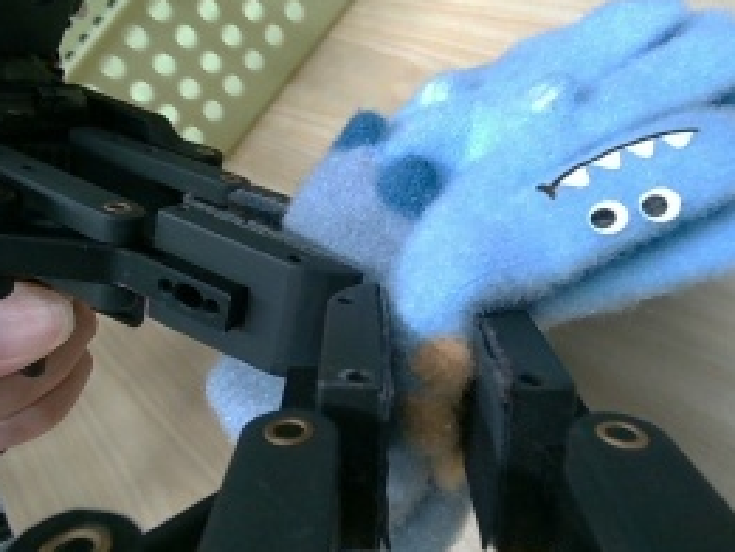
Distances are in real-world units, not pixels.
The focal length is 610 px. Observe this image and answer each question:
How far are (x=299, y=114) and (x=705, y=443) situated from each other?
8.30 inches

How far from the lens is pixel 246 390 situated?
10.9 cm

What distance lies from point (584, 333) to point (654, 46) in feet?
0.30

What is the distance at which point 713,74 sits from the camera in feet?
0.28

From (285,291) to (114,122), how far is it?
0.330 ft

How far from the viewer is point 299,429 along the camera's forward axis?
67 mm

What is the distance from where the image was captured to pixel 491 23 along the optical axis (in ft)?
0.79

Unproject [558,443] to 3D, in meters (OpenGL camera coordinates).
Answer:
(0.022, -0.019, -0.070)

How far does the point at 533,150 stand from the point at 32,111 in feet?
0.41

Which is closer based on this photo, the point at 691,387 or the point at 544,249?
the point at 544,249

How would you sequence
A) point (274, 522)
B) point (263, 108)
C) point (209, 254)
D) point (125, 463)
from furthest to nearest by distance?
1. point (263, 108)
2. point (125, 463)
3. point (209, 254)
4. point (274, 522)

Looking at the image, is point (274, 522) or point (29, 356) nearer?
point (274, 522)

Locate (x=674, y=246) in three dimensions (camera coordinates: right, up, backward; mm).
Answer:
(41, 4, -82)

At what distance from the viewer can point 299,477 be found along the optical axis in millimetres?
58

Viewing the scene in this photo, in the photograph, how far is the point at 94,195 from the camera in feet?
0.39

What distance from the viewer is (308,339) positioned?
0.11 m

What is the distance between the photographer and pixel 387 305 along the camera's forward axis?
9.4cm

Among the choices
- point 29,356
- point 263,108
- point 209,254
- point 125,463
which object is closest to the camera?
point 209,254

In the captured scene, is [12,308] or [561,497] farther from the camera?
[12,308]

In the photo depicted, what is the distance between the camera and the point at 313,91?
28.4 cm

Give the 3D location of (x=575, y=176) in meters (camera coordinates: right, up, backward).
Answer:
(0.029, 0.014, -0.085)

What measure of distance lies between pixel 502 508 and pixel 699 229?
45 millimetres

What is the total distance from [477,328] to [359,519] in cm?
3.0
